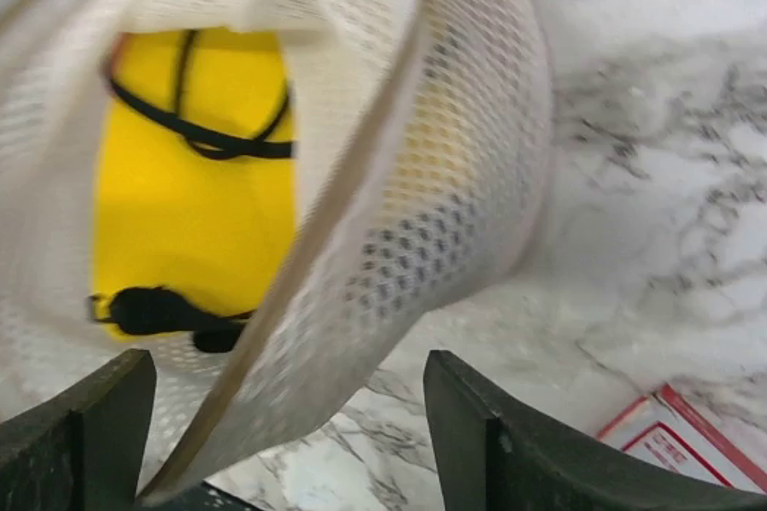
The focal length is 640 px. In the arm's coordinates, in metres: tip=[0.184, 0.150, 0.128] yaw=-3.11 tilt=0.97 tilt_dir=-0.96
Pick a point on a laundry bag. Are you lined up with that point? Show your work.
Laundry bag: at (390, 8)
Going straight down, the gripper lands at: (483, 304)
Offset right in the image ~ 0.008 m (measured in the arm's xy plane; from this camera angle, the point appears left of the landing spot)
Offset up in the image ~ 0.087 m
Image right, in the arm's axes = (cos(yaw), sin(yaw)) = (cos(-3.11), sin(-3.11)) = (-1.000, -0.032)
Image up, in the arm's axes = (-sin(yaw), cos(yaw)) = (0.032, -1.000)
Move = offset right * image right + offset up * image up = 0.008 * (-1.000, -0.032) + 0.087 * (0.032, -1.000) = (-0.005, -0.087) m
Goal = tip + move = (0.184, 0.150) + (-0.005, -0.087) = (0.179, 0.063) m
Length of the move = sqrt((-0.005)**2 + (-0.087)**2) = 0.087 m
Lined up (within 0.02 m)? 0.087 >= 0.02, so no
